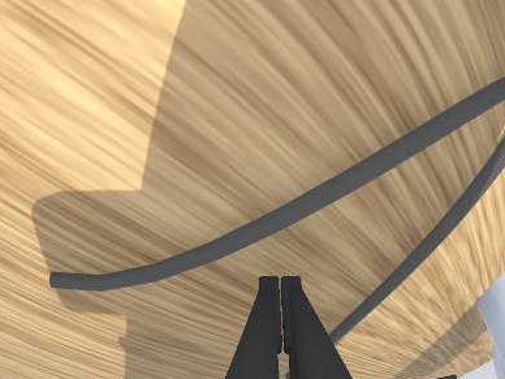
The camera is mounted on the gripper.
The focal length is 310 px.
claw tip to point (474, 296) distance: 6.1 inches
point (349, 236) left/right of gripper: right
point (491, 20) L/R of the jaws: right
